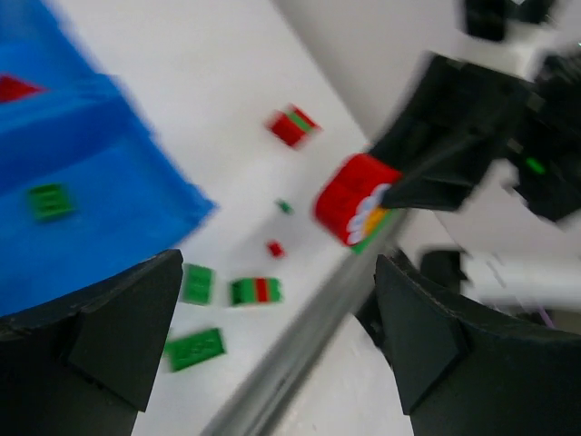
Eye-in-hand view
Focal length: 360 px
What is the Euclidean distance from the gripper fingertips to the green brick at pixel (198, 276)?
Around 0.294 m
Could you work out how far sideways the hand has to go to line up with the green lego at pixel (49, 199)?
0.234 m left
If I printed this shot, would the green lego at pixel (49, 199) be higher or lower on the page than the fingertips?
Higher
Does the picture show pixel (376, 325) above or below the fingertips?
Below
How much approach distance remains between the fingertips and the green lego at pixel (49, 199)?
Around 0.155 m
